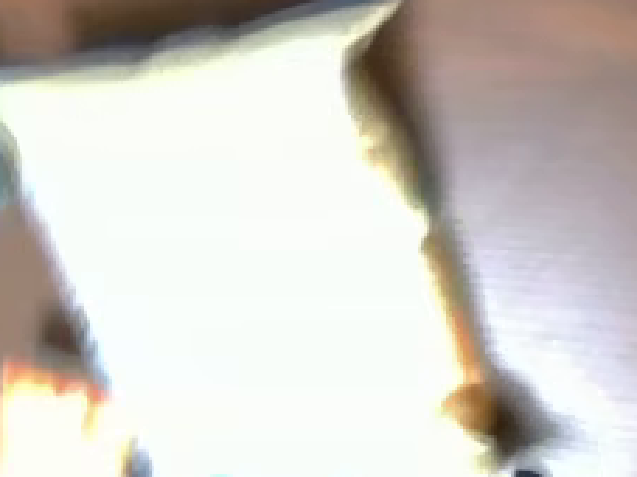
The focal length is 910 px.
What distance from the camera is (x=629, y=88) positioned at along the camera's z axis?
0.268 metres

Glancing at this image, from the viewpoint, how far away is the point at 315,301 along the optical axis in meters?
0.330

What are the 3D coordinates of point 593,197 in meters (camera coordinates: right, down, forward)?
(0.088, -0.013, 0.284)

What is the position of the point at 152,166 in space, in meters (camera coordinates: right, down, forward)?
(-0.057, -0.025, 0.328)

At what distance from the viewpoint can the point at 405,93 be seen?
0.960 feet

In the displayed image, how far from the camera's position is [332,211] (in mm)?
314

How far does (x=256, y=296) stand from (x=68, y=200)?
7.8 cm

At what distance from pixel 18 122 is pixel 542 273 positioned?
19.0cm

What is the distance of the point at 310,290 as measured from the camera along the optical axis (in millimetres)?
329

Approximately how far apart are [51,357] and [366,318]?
0.137 meters

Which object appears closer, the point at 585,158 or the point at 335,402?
the point at 585,158

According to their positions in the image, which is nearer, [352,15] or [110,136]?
[352,15]

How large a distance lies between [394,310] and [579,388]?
0.070 metres

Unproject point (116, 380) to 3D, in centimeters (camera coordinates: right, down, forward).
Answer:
(-7.9, 5.6, 37.1)

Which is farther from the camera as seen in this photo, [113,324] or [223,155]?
[113,324]

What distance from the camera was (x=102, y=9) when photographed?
1.041 feet

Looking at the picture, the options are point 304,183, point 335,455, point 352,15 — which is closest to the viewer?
point 352,15

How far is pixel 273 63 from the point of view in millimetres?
282

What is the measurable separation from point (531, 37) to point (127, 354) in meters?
0.198

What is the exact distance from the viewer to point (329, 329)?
1.094 ft

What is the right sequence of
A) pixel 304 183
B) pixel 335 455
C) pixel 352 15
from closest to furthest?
pixel 352 15, pixel 304 183, pixel 335 455

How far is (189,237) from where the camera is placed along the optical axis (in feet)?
1.107

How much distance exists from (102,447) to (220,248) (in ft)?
0.292
